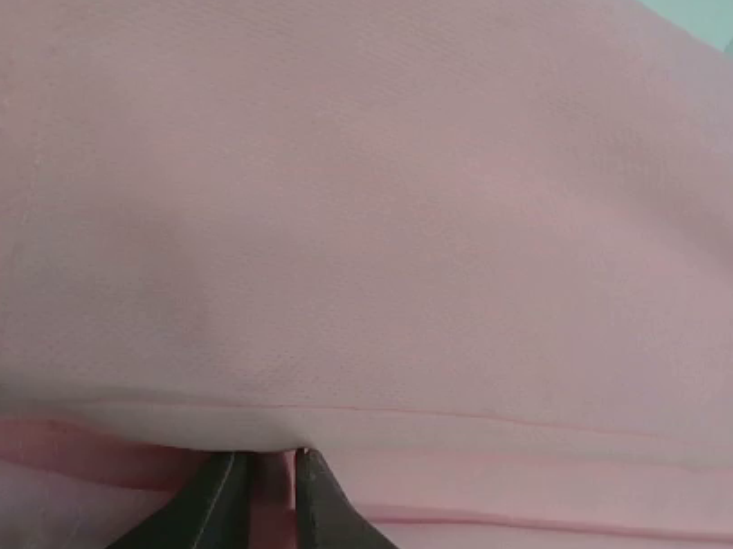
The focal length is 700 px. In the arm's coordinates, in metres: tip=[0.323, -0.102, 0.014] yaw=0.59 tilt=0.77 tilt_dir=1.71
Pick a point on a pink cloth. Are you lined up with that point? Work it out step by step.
Pink cloth: at (362, 186)
Spot straight below the gripper: (251, 446)
Offset right in the picture ≈ 0.027 m
Offset up in the picture ≈ 0.058 m
Picture right, in the arm's axes = (cos(yaw), sin(yaw)) = (cos(0.59), sin(0.59)) = (0.831, 0.556)
Picture up, in the arm's axes = (-sin(yaw), cos(yaw)) = (-0.556, 0.831)
Move = offset right * picture right + offset up * picture up = 0.027 * (0.831, 0.556) + 0.058 * (-0.556, 0.831) = (-0.010, 0.063) m
Goal = tip + move = (0.323, -0.102) + (-0.010, 0.063) = (0.313, -0.039) m
Length of the move = sqrt((-0.010)^2 + 0.063^2) = 0.064 m
Lined up (within 0.02 m)? 0.064 >= 0.02, so no
